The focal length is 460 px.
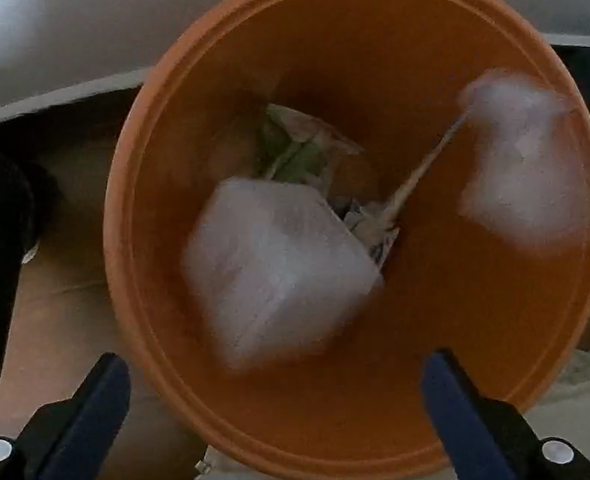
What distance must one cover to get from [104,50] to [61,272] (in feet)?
0.81

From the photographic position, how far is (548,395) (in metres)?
0.24

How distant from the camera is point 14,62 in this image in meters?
0.21

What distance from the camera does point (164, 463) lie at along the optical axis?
431 mm

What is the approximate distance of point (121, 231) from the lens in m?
0.16

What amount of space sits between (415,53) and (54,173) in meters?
0.33

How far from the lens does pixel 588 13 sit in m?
0.29

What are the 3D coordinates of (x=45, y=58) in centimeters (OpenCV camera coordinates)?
(-14.4, -10.6, 22.3)

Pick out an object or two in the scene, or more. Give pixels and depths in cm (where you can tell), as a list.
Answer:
- orange bin (538, 333): 22.3 cm
- white box (276, 273)

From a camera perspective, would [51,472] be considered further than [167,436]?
No

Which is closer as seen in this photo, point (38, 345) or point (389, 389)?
point (389, 389)

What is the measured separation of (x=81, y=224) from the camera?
399 mm

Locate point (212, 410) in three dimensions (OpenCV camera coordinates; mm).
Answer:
(-33, 68, 174)

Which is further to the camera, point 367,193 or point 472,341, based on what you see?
point 367,193

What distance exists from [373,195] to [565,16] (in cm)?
22.9

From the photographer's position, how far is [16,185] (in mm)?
293

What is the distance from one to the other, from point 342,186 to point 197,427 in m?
0.23

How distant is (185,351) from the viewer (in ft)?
0.61
